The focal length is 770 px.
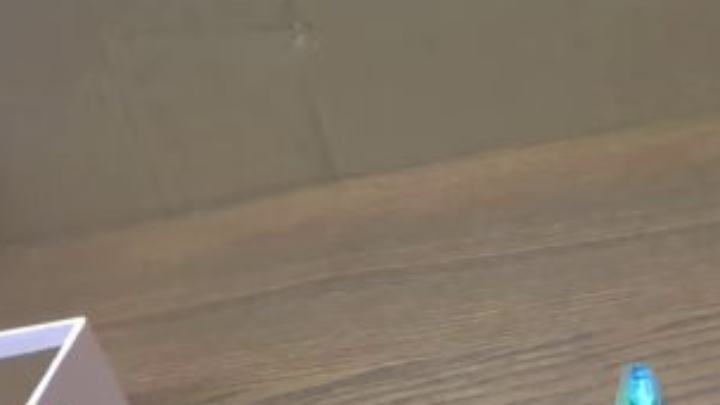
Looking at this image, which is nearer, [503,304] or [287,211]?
[503,304]

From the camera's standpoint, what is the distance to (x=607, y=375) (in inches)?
14.33

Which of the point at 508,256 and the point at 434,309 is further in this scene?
the point at 508,256

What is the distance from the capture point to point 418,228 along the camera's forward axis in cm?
54.5

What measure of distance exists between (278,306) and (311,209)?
0.131 m

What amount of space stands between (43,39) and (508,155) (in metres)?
0.374

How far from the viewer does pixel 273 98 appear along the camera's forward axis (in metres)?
0.623

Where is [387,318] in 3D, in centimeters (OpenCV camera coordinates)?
(1.7, 6.8, 45.5)

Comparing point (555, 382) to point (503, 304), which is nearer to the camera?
point (555, 382)

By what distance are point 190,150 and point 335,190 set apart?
12.4 cm

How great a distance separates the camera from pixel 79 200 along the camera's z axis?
67.7 cm

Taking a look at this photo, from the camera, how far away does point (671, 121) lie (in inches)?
23.45

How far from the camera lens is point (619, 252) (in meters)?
0.454

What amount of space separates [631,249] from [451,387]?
15.0cm

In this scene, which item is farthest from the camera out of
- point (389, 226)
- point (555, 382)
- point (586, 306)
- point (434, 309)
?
point (389, 226)

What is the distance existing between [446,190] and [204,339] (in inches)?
8.30

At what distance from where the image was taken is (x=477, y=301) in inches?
17.59

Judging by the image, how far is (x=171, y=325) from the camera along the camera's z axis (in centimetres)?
51.0

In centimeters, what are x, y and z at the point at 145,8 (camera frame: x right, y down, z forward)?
(-16.1, -14.8, 59.8)

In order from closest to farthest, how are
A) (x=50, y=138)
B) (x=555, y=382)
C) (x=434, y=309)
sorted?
(x=555, y=382), (x=434, y=309), (x=50, y=138)

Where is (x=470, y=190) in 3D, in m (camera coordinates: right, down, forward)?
(0.084, -0.009, 0.575)

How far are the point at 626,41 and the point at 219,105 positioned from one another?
327 mm

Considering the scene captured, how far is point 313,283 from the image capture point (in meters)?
0.514
